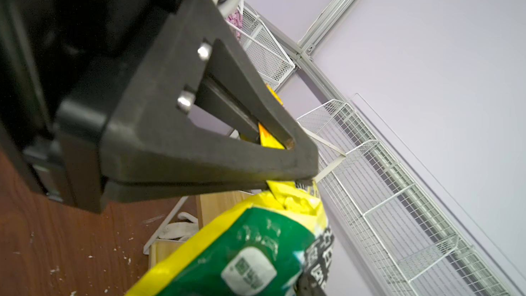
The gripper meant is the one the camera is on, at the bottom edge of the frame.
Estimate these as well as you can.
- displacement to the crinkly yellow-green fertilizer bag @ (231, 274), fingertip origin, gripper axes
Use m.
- Left: 0.007 m, then up: 0.022 m, then back: 0.010 m
